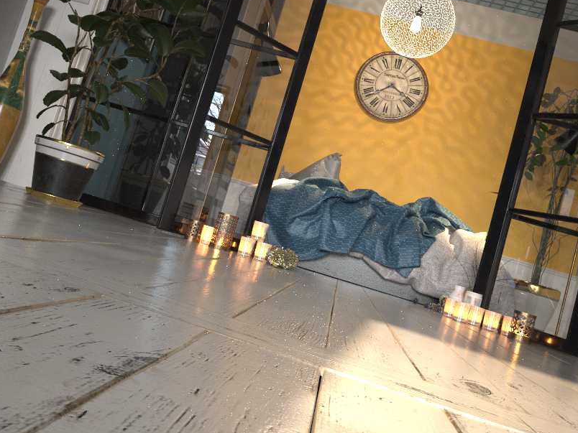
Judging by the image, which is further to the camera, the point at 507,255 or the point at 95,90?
the point at 507,255

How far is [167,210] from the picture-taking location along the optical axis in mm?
3332

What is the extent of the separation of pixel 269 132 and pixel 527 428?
9.67 ft

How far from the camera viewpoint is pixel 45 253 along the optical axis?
1.15 meters

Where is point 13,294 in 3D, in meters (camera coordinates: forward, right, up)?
(0.71, -0.31, -0.09)

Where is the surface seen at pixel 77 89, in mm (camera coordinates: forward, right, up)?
(3079, -1052, 630)

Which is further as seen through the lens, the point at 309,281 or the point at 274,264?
the point at 274,264

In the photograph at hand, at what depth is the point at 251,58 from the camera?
139 inches

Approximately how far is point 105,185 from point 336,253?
5.04 feet

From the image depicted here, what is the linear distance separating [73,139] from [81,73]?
2.82 ft

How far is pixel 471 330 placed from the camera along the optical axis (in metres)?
2.88

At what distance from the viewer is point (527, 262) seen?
3.44 metres

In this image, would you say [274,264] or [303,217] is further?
[303,217]

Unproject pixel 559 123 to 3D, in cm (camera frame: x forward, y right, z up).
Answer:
(348, 146, 50)

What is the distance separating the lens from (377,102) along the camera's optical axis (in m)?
6.36

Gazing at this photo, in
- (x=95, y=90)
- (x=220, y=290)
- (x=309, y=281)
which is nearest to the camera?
(x=220, y=290)

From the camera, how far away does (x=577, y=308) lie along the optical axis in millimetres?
3185

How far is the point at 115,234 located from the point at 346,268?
7.50ft

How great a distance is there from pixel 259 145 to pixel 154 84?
699 millimetres

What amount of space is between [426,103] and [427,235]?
8.67 feet

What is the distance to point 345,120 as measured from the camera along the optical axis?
21.0 feet

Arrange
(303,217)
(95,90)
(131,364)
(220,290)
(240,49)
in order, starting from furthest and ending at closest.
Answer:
(303,217) > (240,49) > (95,90) > (220,290) > (131,364)

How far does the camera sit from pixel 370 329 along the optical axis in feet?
5.15
